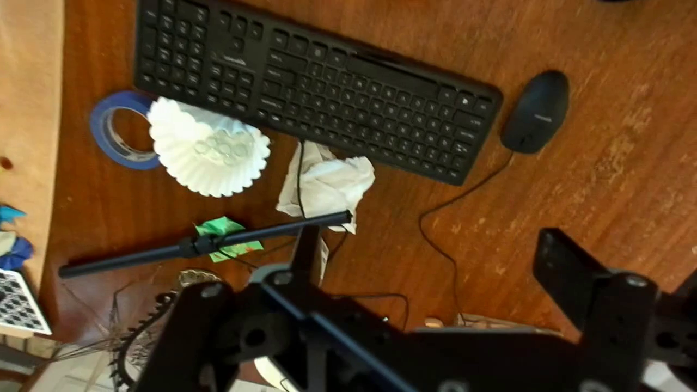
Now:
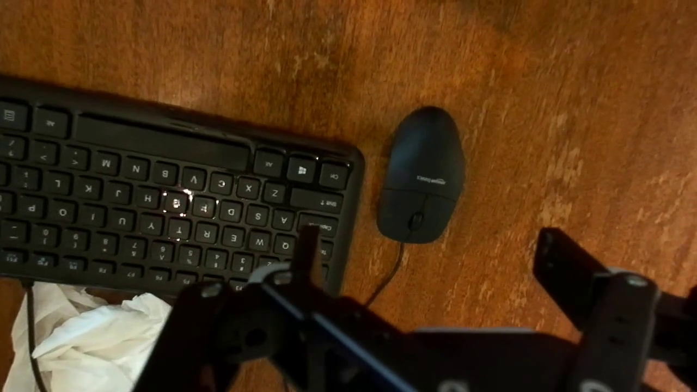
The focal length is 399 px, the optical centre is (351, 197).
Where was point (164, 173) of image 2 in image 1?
[388, 93]
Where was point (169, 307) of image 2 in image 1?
[371, 166]
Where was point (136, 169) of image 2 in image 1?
[374, 89]
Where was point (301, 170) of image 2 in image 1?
[465, 101]
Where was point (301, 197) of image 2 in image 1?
[460, 116]
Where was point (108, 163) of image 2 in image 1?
[360, 84]
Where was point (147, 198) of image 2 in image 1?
[376, 105]
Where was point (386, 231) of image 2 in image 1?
[505, 143]
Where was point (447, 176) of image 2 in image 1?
[554, 116]
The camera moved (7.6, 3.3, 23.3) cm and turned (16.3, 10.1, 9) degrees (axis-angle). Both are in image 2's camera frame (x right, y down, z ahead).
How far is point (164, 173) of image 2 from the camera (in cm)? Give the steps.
Match in image 1: (388, 93)
Lens distortion: small
Corrected for the turn = (388, 93) rotated by (-16.3, -10.1, -9) degrees = (310, 210)
Disparity in x = 310 - 164 = 146 px
Pixels from centre = 310 - 351 = -41 px
Depth = (focal length * move right - pixels from centre * move ahead) / disparity = (399 * 7.6 - (-41) * 23.3) / 146 = (3032.4 - (-955.3)) / 146 = 3987.7 / 146 = 27.3 cm
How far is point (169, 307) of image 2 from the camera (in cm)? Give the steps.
Match in image 1: (371, 166)
Lens distortion: small
Corrected for the turn = (371, 166) rotated by (-16.3, -10.1, -9) degrees = (304, 284)
Disparity in x = 304 - 169 = 135 px
Pixels from centre = 304 - 351 = -47 px
Depth = (focal length * move right - pixels from centre * move ahead) / disparity = (399 * 7.6 - (-47) * 23.3) / 135 = (3032.4 - (-1095.1)) / 135 = 4127.5 / 135 = 30.6 cm
